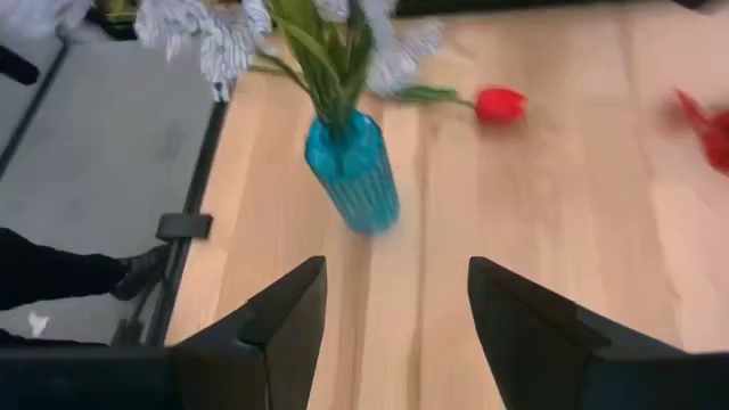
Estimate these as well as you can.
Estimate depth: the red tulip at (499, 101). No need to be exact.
33 cm
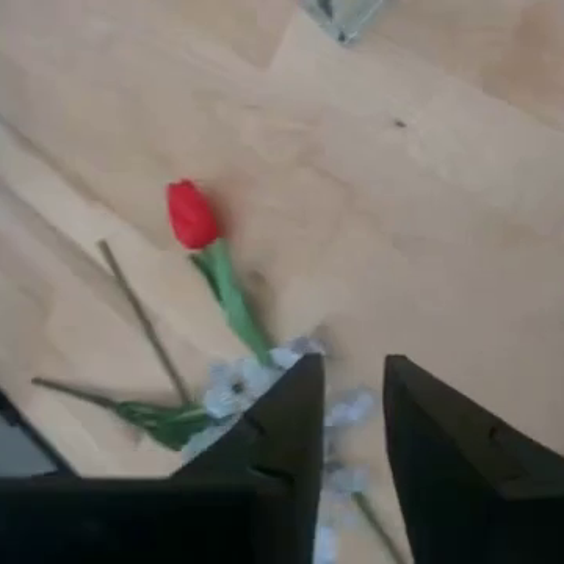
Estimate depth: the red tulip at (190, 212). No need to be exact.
32 cm
